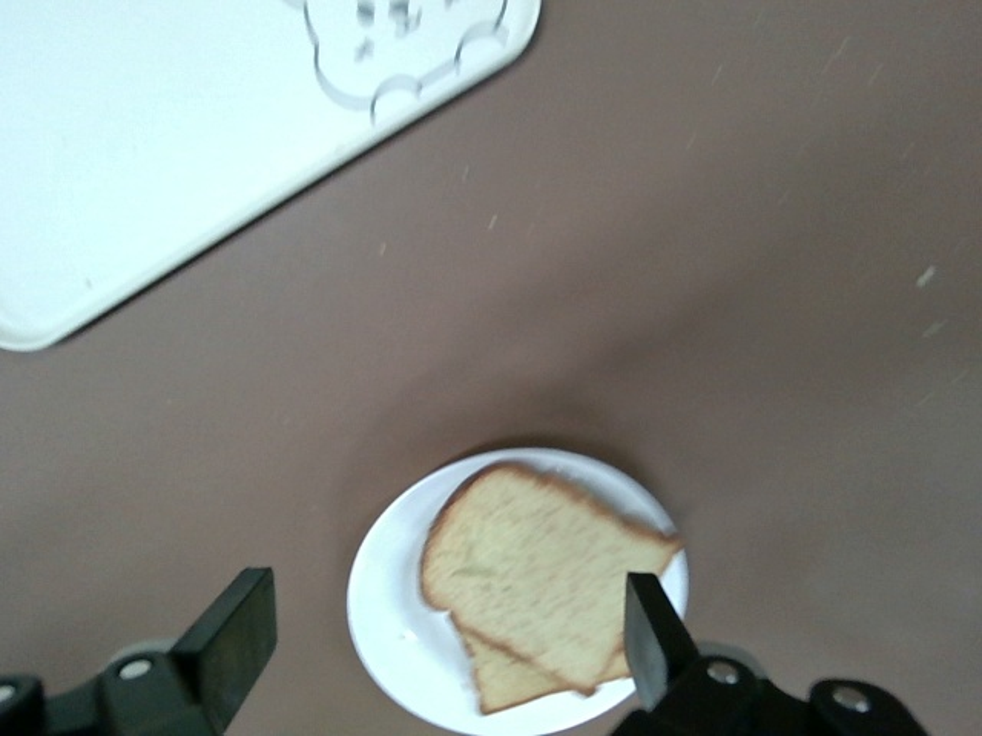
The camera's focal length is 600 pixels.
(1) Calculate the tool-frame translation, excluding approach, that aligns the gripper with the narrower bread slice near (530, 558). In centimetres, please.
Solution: 3.5 centimetres right, then 8.2 centimetres down
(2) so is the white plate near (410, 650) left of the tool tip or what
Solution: yes
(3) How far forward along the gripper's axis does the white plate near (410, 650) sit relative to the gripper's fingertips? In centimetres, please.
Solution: around 23.3 centimetres
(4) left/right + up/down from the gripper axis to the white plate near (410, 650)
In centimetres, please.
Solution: 4.6 centimetres left, then 16.4 centimetres down
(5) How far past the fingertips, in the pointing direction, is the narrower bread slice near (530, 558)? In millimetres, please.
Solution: around 200 millimetres
